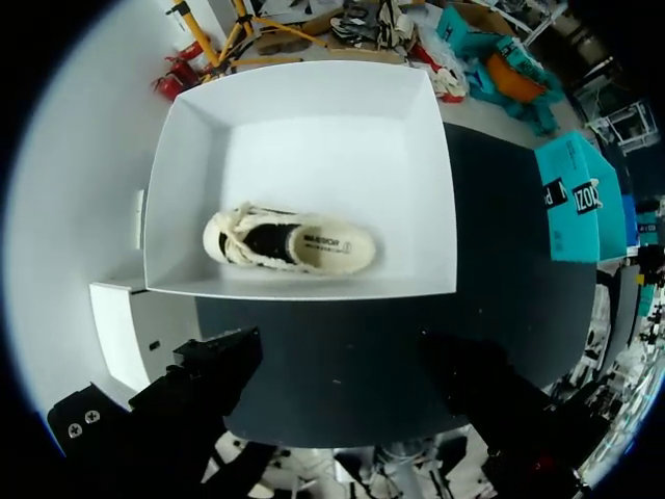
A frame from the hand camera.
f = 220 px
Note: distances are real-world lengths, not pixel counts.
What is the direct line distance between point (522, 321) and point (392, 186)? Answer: Best guess: 41.6 cm.
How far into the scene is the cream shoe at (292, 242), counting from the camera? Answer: Its depth is about 27.1 cm.
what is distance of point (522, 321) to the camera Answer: It's about 34.8 cm away.
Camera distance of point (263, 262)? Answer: 25.3 cm.
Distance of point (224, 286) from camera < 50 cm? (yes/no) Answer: Yes
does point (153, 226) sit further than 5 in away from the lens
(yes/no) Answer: Yes
